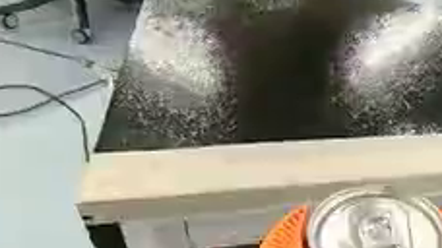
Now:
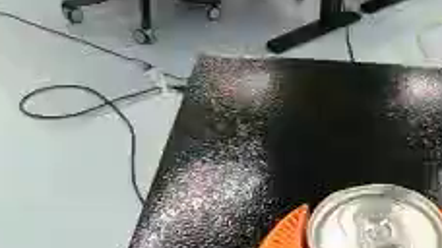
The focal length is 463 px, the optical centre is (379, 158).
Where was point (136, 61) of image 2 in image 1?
[78, 58]
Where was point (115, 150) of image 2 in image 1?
[65, 141]
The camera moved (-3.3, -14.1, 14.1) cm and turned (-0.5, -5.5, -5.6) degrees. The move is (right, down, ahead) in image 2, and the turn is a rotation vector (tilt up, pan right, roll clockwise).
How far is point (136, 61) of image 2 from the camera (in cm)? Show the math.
Match in image 1: (78, 58)
Lens distortion: small
Corrected for the turn = (78, 58) rotated by (0.5, 5.5, 5.6) degrees = (148, 34)
Disparity in y = 34 − 61 = -27 px
Pixels from centre = 34 − 158 = -124 px
Depth = (focal length × move down − pixels from centre × move ahead) / disparity = (463 × (-14.1) − (-124) × 14.1) / (-27) = (-6528.3 − (-1748.4)) / (-27) = -4779.9 / (-27) = 177.0 cm
